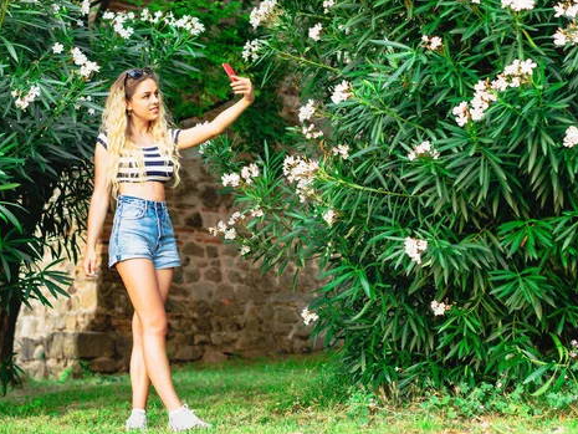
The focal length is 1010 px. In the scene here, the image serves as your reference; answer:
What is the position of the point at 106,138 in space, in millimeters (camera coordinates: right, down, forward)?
(-1001, -429, 5500)

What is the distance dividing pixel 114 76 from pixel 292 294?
684 cm

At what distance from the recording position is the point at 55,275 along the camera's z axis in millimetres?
6514

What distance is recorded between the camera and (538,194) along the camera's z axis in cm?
519

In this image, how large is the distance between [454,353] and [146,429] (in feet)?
5.78

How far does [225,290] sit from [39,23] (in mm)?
6966

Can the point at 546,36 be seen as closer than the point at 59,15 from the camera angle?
Yes

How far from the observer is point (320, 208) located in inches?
232

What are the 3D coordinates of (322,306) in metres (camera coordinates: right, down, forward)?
(0.21, 0.56, 6.35)

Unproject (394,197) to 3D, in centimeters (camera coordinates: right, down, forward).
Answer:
(61, -11, 579)

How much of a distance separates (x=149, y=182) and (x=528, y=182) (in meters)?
2.04

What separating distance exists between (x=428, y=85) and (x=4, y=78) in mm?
2466

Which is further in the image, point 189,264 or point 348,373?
point 189,264

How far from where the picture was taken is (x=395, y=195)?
5.70 metres

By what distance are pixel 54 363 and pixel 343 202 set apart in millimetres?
6962

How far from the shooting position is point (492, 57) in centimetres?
558

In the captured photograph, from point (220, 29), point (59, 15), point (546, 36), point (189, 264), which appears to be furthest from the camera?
point (189, 264)

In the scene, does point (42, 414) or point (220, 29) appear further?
point (220, 29)

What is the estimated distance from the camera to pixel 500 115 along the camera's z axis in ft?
16.3

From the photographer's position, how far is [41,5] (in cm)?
614

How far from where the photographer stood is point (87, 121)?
648 cm

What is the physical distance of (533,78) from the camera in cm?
503

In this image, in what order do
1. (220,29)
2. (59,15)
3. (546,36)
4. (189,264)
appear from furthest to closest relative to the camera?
(189,264) > (220,29) > (59,15) > (546,36)
